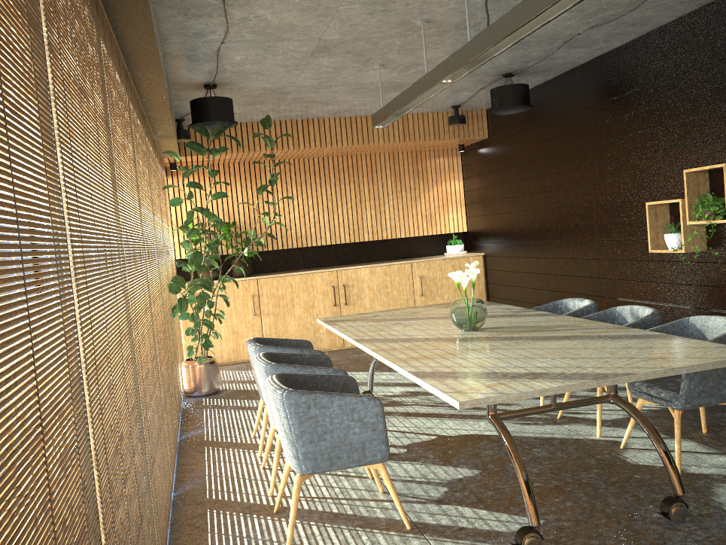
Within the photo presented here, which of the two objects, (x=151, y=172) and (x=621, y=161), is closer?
(x=151, y=172)

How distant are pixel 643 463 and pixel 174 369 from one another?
4.53 meters

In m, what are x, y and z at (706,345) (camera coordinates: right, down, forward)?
(2.03, 0.43, 3.97)

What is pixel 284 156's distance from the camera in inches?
404

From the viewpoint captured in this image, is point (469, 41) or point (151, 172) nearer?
point (469, 41)

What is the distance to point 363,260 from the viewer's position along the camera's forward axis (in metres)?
11.3

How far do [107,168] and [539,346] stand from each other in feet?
9.42

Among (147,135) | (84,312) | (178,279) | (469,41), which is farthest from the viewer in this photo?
(178,279)

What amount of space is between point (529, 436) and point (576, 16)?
364cm

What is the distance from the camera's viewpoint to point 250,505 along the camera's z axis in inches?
179

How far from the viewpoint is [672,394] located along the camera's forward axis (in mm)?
4551

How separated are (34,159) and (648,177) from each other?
6457mm

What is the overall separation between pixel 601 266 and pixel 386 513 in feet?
15.4

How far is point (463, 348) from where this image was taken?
15.0 ft

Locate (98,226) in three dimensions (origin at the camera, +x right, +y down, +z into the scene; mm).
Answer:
(-1012, -177, 2546)

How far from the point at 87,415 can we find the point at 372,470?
9.18 ft

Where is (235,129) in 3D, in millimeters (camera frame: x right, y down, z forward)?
(-1814, -2044, 9489)

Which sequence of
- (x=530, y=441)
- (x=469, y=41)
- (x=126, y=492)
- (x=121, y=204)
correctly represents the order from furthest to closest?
1. (x=530, y=441)
2. (x=469, y=41)
3. (x=121, y=204)
4. (x=126, y=492)

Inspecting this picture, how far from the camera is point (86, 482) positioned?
183cm

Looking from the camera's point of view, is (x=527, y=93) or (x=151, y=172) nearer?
(x=151, y=172)

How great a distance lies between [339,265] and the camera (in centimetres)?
1119

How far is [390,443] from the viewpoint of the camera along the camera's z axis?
5608mm

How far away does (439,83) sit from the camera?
17.1 ft
